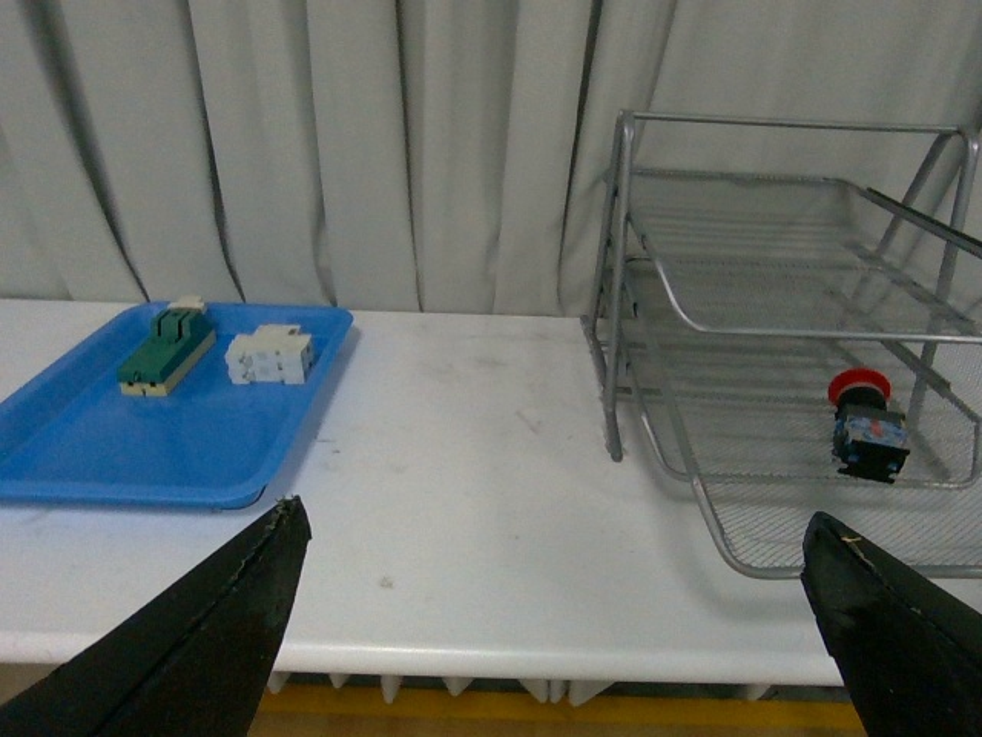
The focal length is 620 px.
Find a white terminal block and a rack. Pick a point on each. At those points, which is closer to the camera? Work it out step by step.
White terminal block: at (270, 356), depth ≈ 62.0 cm
Rack: at (737, 326), depth ≈ 41.1 cm
Comparison: 41.1 < 62.0
Answer: rack
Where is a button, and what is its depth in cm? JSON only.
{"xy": [867, 423], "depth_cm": 38.4}
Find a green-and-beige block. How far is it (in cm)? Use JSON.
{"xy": [166, 350], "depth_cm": 64.0}
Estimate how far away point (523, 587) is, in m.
0.42
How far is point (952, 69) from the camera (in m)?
0.60
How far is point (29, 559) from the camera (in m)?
0.43
